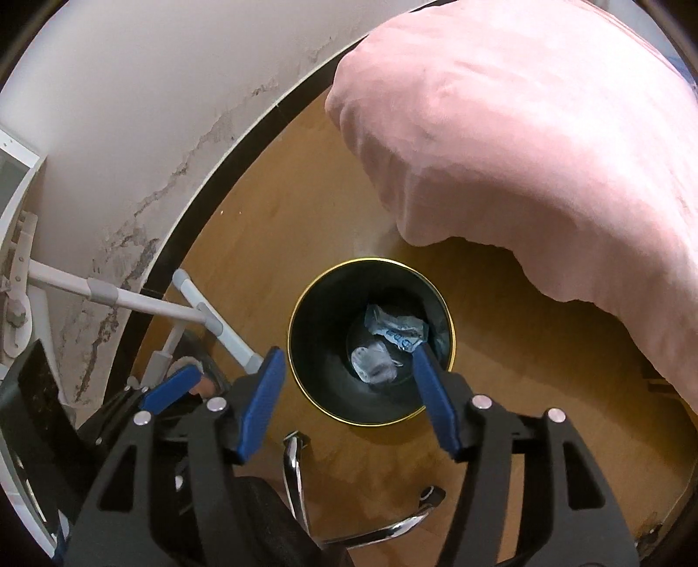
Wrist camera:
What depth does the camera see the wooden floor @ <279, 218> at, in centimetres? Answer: The camera is 74.9 centimetres from the wooden floor @ <279, 218>.
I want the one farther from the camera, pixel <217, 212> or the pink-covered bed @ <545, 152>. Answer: Pixel <217, 212> is the farther one.
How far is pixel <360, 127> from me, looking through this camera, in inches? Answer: 12.6 inches from the camera.
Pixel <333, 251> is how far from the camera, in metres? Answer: Around 0.682 metres.
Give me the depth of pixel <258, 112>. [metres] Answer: The camera is 0.743 metres from pixel <258, 112>.
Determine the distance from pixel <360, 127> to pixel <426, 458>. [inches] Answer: Around 26.0 inches.
